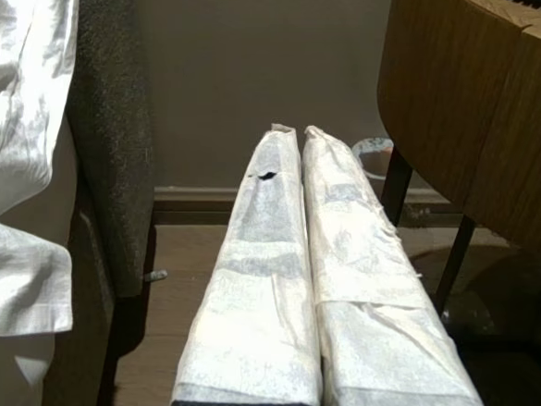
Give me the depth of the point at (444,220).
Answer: 1060mm
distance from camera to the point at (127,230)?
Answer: 711mm
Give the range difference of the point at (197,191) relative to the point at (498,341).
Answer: 167mm
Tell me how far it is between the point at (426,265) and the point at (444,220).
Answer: 102mm
